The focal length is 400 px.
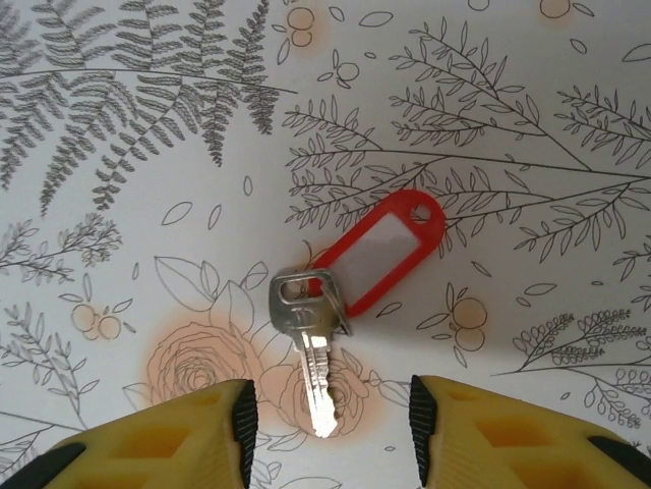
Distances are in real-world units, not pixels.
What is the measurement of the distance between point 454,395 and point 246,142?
9.8 cm

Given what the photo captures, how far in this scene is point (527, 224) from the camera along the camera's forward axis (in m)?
0.120

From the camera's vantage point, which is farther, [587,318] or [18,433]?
[18,433]

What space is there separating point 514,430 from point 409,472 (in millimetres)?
64

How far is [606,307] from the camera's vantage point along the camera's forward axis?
0.117 m

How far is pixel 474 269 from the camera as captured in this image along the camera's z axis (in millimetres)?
122

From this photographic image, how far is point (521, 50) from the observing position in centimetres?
12.1

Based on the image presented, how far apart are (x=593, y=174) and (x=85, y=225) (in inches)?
6.58

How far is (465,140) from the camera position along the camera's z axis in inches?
4.84

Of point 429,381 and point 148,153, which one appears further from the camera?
point 148,153

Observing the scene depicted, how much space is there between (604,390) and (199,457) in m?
0.117

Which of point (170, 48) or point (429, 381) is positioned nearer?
point (429, 381)

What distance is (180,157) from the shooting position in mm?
135

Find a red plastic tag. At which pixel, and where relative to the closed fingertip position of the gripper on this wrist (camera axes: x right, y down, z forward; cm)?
[383,250], offset (1.6, -3.4, 3.2)

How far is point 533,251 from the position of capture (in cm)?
12.0

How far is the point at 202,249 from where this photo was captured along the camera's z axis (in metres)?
0.133

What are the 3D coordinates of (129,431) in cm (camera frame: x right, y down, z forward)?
(-3.5, 3.3, 6.9)

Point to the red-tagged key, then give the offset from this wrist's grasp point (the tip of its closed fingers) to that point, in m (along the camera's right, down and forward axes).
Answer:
(305, 326), offset (-0.008, -0.010, 0.033)

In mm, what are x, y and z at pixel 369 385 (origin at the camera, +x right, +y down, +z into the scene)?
(13, 45, 125)
